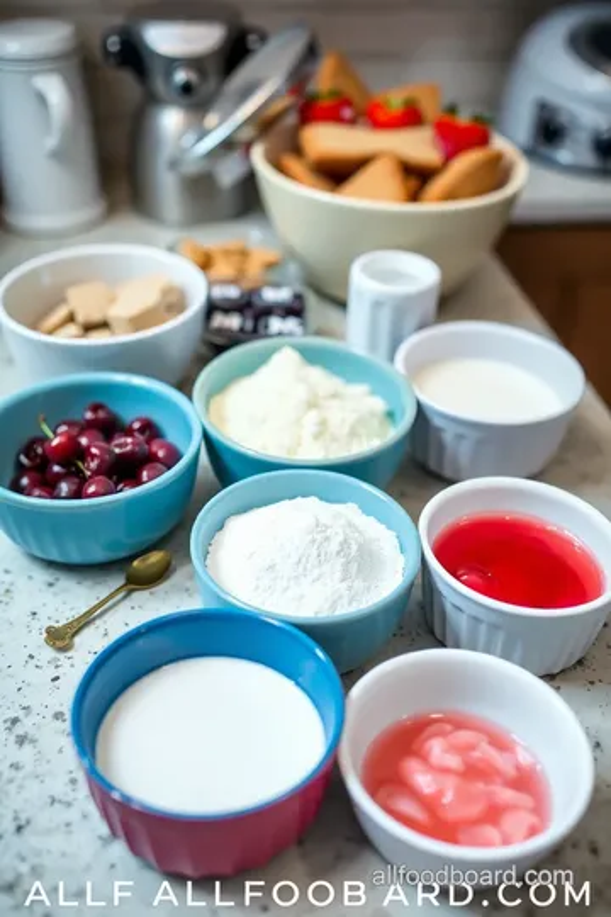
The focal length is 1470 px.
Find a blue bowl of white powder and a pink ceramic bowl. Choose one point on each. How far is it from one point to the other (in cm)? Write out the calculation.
Blue bowl of white powder: at (311, 557), depth ~ 65.3 cm
Pink ceramic bowl: at (231, 827), depth ~ 55.8 cm
Difference in the image plane ~ 10.1 cm
Depth difference = 65.3 - 55.8 = 9.5 cm
Distance = sqrt(difference in the image plane**2 + depth difference**2) = sqrt(10.1**2 + 9.5**2) = 13.9 cm
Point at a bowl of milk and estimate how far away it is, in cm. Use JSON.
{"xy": [207, 737], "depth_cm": 60.8}
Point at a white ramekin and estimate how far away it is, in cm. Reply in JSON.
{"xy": [479, 700], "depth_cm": 62.6}
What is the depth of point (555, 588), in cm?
67.7
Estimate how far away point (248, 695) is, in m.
0.626
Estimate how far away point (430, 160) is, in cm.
90.5
